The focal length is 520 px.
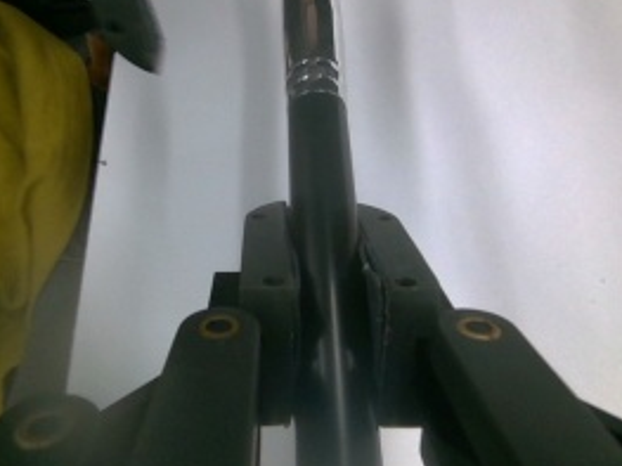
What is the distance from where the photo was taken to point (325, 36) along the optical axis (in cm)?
11.7

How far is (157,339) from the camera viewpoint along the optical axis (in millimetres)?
183

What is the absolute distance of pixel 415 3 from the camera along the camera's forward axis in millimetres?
209

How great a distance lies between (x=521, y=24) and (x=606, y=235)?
0.087 metres

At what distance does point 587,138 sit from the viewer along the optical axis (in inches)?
7.55

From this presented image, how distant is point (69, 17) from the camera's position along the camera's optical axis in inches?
14.50

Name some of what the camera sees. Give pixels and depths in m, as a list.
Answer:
- pen [318, 107]: 0.107 m

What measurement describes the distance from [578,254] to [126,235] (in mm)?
162

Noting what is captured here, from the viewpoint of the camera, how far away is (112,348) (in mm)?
184

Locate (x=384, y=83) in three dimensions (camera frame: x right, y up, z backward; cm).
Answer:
(2.8, 5.8, -20.1)

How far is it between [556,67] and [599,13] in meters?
0.029

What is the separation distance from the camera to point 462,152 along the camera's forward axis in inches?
7.60

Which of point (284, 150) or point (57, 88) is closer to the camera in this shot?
point (284, 150)

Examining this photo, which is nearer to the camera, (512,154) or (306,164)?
(306,164)

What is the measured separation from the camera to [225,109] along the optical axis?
203 mm

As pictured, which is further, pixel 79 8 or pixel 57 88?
pixel 79 8

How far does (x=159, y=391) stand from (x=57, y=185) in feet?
0.797

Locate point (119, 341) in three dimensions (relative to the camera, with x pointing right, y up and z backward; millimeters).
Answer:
(-70, -40, -184)
